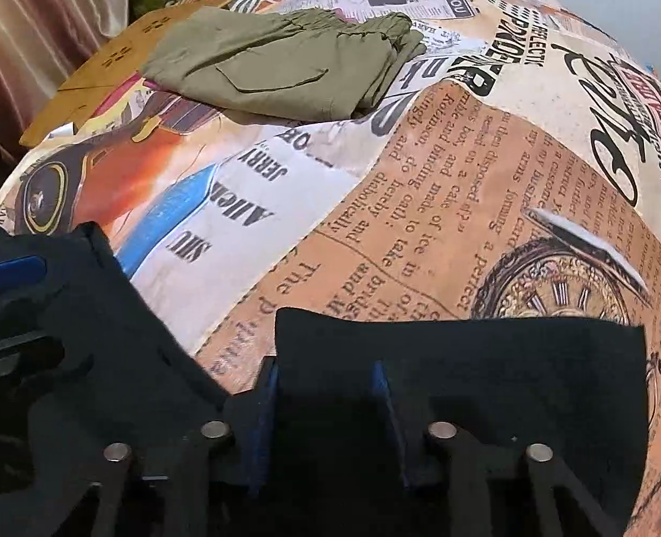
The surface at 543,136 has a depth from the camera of 18.3 cm.
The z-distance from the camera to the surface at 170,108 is 29.1 cm.
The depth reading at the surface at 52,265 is 14.0 cm.
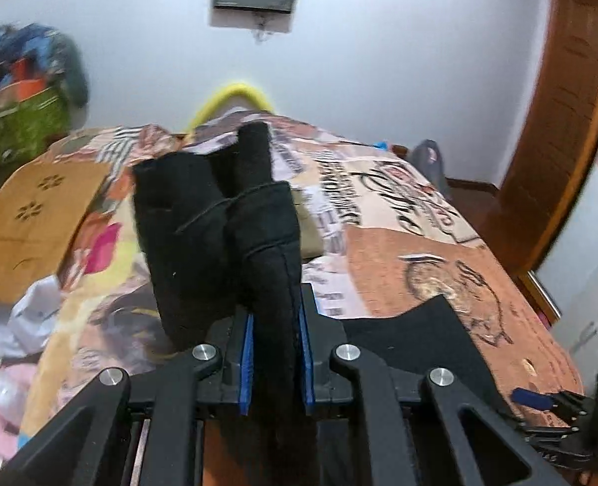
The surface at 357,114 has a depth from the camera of 168.1 cm.
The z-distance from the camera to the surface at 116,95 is 131.5 cm.
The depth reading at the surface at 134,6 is 102.9 cm.
